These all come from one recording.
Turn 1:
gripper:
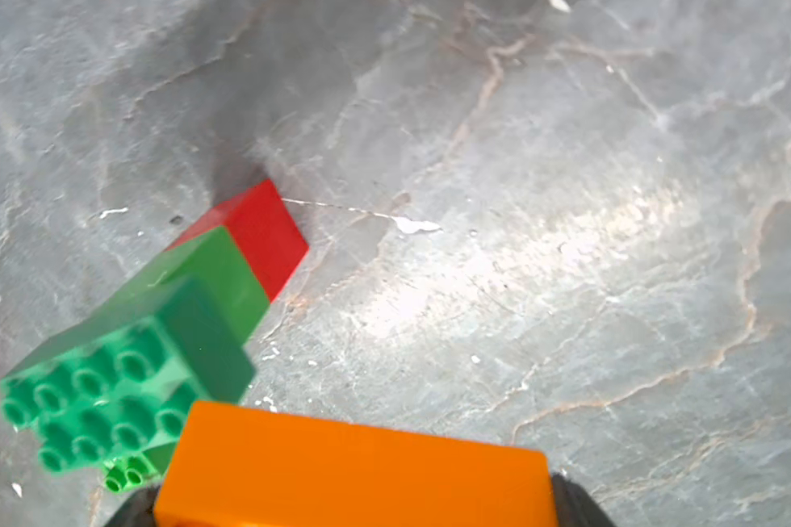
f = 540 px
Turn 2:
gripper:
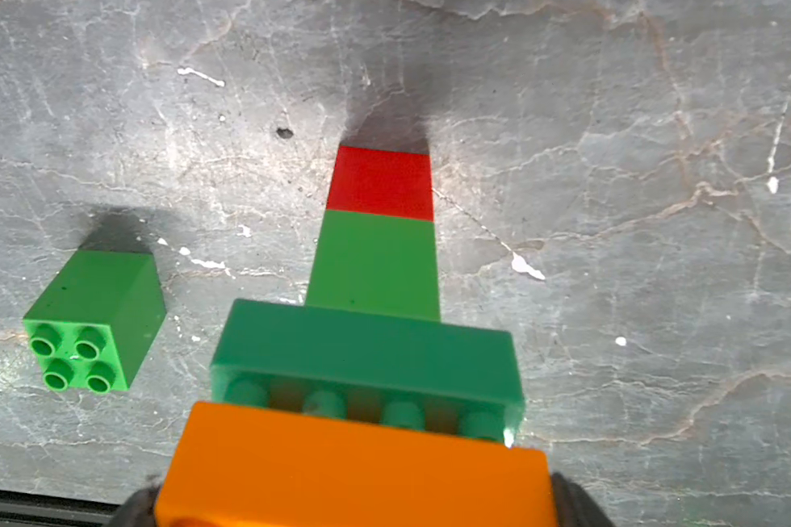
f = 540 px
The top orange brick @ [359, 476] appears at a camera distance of 89mm.
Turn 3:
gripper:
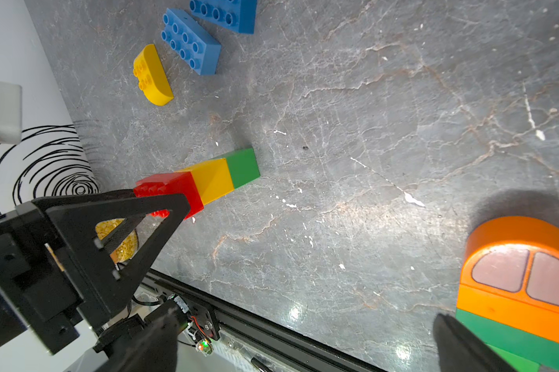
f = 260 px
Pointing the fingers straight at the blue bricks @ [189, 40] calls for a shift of 118mm to the left and 87mm up.
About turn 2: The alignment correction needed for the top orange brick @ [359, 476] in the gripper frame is 0mm to the left and 11mm up.
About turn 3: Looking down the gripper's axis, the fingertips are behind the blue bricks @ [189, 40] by 227mm.
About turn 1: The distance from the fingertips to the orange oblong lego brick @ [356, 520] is 12mm.
